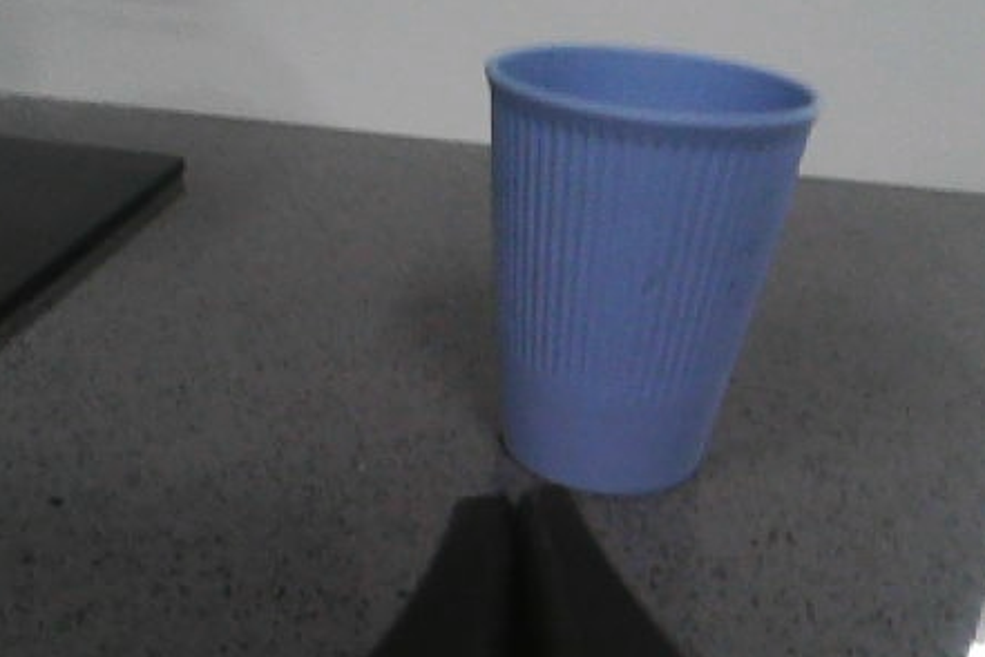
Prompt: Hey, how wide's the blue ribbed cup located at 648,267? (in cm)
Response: 6.5 cm

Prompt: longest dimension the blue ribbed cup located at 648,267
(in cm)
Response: 11.8 cm

